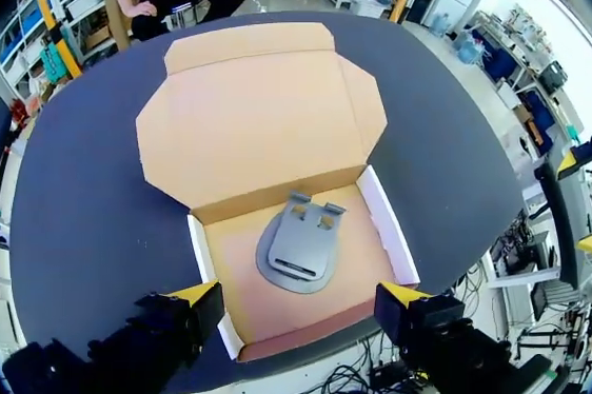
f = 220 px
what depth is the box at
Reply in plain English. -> Estimated at 9.1 inches.
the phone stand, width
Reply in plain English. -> 3.2 inches, roughly.
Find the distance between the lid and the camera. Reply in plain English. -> I'd say 7.8 inches.
